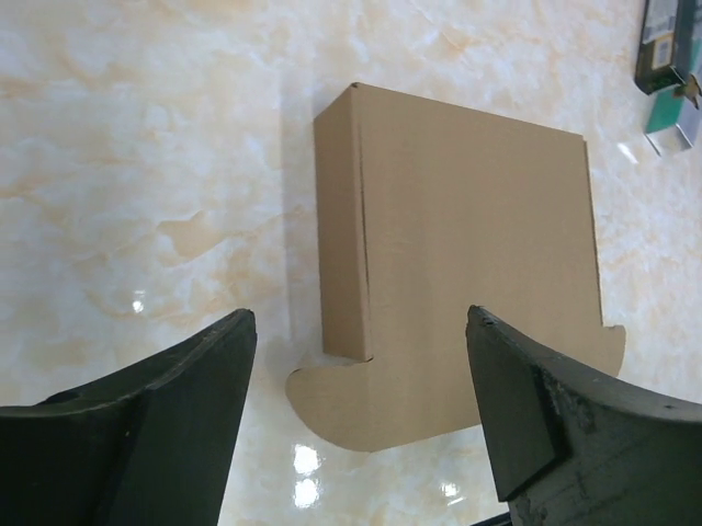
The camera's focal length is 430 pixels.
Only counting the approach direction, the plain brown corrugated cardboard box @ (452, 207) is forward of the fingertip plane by 15.2 cm.
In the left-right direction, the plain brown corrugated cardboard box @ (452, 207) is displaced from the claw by 6.7 cm right.
